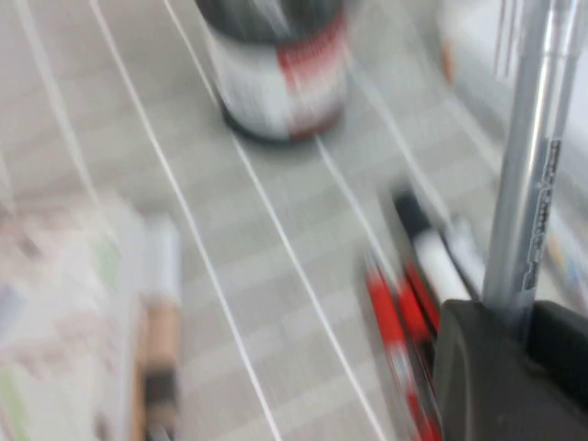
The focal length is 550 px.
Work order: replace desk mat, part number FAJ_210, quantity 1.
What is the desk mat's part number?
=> The desk mat's part number is FAJ_210.
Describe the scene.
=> A dark gripper holds a shiny grey, stick-like object upright on the right side of the view. Behind it, out of focus, a grey surface with pale lines holds several pens or markers, a white, red and black container, and a pale item with colourful patches.
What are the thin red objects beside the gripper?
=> They look like red pens or markers, though they are blurry.
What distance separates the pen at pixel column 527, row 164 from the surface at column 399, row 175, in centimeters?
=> 27.5 cm.
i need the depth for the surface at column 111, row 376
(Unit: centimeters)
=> 27.7 cm.
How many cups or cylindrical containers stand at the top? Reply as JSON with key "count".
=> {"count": 1}
